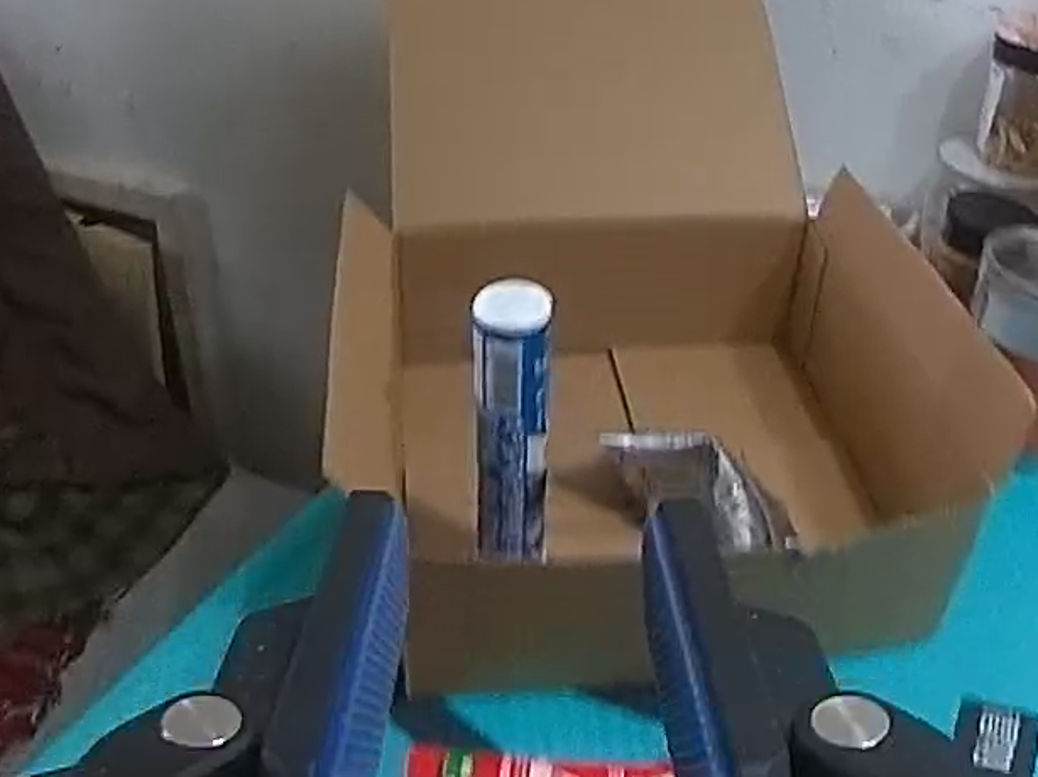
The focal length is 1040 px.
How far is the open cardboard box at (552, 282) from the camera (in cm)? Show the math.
Real span ≈ 27.2 cm
Edges: (337, 286), (935, 275)
Span in the image = √((935 − 337)² + (286 − 275)²) = 598 px
Distance from the camera = focal length × real span ÷ span in the image = 1040 × 27.2 ÷ 598 = 47.3 cm
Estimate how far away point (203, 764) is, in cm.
7.5
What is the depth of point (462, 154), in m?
0.557
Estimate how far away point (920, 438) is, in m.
0.434
